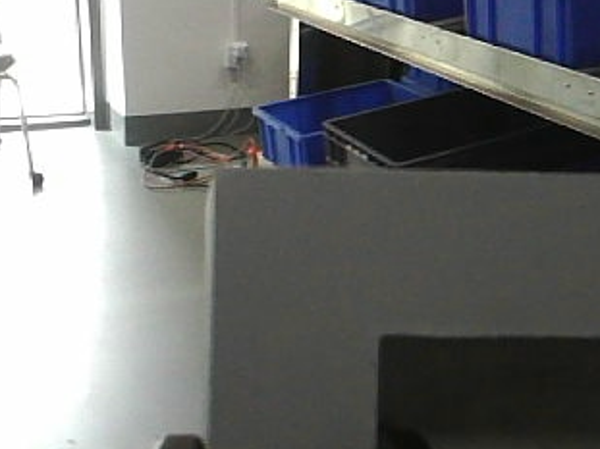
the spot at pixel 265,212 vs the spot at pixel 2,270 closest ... spot at pixel 265,212
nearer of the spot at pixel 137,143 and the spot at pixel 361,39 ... spot at pixel 361,39
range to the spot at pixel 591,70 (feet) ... 5
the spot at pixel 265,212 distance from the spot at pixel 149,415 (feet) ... 6
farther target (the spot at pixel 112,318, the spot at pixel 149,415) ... spot at pixel 112,318
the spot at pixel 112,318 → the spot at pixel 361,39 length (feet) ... 3
